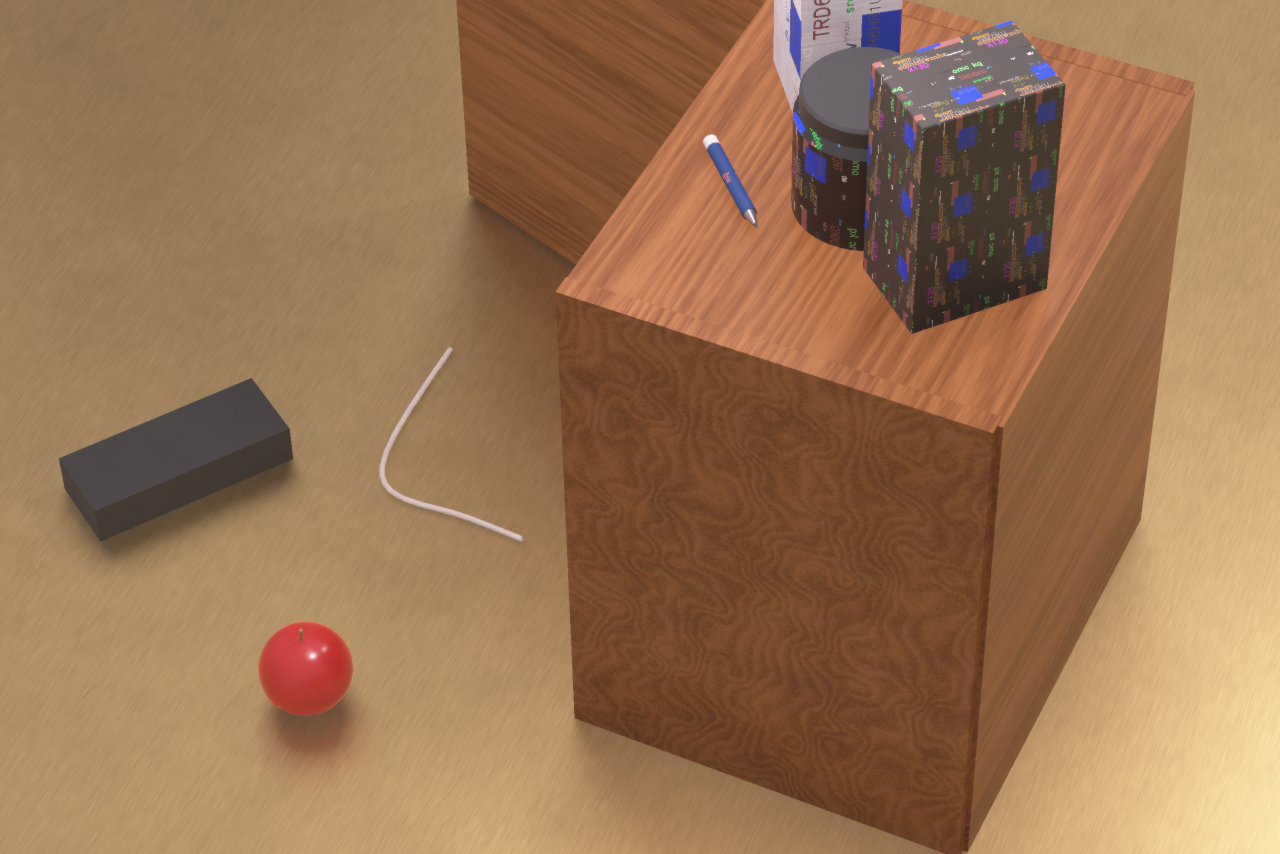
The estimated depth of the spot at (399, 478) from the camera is 2.59 m.
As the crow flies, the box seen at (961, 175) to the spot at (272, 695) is 0.66 m.
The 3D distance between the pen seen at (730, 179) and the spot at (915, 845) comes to 0.48 m.
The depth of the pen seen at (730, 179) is 2.19 m.
